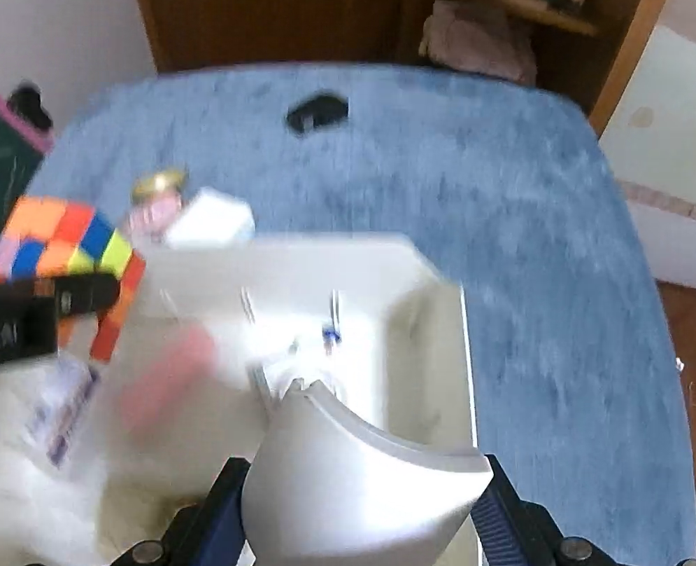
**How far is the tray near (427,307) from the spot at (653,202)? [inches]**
38.6

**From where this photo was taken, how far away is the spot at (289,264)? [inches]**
9.8

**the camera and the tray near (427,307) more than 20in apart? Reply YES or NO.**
NO

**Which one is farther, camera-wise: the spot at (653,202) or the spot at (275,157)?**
spot at (653,202)

